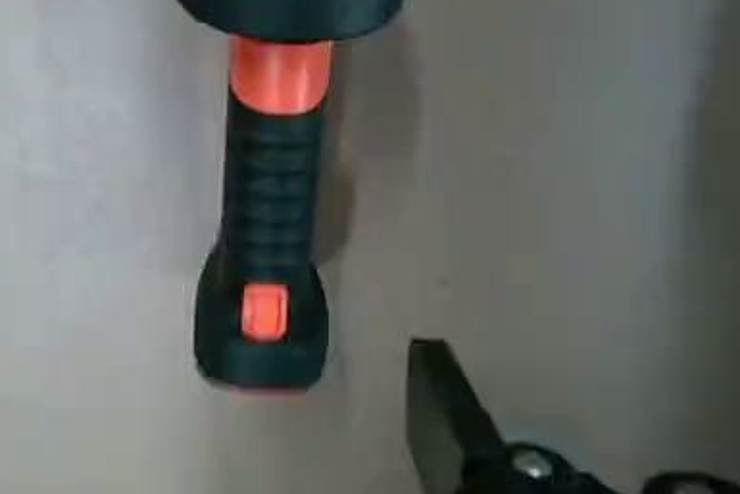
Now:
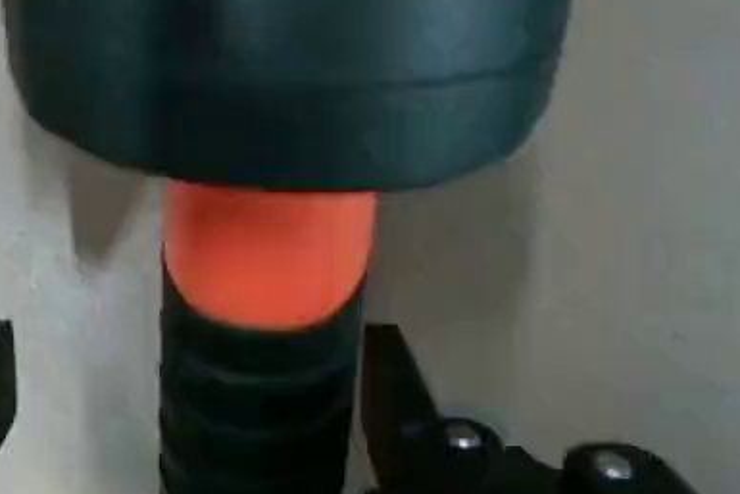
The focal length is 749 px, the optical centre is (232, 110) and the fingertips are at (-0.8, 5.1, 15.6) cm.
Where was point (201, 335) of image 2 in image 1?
[248, 115]
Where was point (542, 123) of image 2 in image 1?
[403, 19]
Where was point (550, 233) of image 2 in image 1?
[425, 97]
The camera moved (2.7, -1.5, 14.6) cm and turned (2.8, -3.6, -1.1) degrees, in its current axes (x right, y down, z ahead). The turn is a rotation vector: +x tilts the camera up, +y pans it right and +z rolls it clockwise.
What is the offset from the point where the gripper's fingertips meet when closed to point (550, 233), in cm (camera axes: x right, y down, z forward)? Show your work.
Match in image 1: (425, 97)
Lens distortion: small
With the camera's turn undone = (425, 97) rotated by (-2.8, 3.6, 1.1) degrees = (476, 138)
Disparity in y = 138 − 233 = -95 px
Pixels from centre = 138 − 110 = 28 px
Depth = (focal length × move down − pixels from centre × move ahead) ÷ disparity = (749 × (-1.5) − 28 × 14.6) ÷ (-95) = (-1123.5 − 408.8) ÷ (-95) = -1532.3 ÷ (-95) = 16.1 cm
Right of the camera = (x − centre x) × depth ÷ focal length = (550 − 232) × 16.1 ÷ 749 = 6.8 cm
Down from the camera = (y − centre y) × depth ÷ focal length = (233 − 110) × 16.1 ÷ 749 = 2.6 cm
From the fingertips = (right, down, depth) − fingertips = (6.8, 2.6, 16.1) − (-0.8, 5.1, 15.6) = (7.6, -2.5, 0.5) cm
Between the fingers? no
